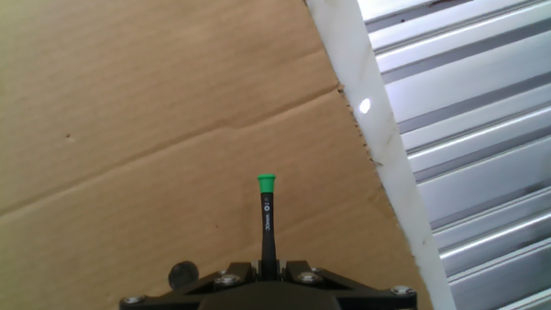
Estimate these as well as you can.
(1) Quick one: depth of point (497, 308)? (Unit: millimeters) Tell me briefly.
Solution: The distance from the camera to point (497, 308) is 325 mm.
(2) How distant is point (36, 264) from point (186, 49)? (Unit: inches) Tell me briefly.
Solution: Measured point to point, point (186, 49) and point (36, 264) are 7.0 in apart.
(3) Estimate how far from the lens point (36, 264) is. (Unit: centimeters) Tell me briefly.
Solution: From the lens, point (36, 264) is about 28.1 cm away.
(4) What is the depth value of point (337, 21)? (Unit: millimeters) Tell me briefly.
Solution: Relative to the camera, point (337, 21) sits at a depth of 303 mm.
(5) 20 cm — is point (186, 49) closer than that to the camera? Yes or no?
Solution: no
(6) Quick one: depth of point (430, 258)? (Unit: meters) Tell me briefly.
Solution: Seen from the camera, point (430, 258) lies at a depth of 0.315 m.
